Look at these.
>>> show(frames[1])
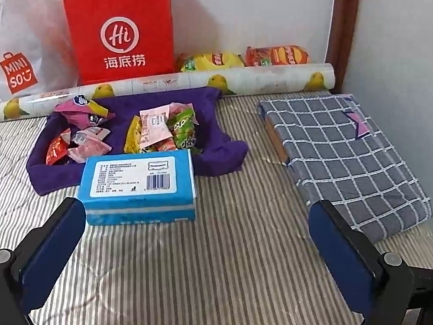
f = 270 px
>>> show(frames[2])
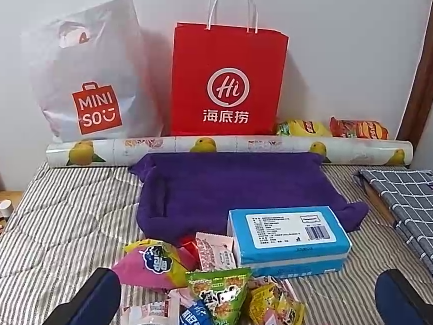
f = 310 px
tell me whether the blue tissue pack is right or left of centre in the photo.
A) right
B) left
A) right
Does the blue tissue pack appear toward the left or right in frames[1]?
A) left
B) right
A) left
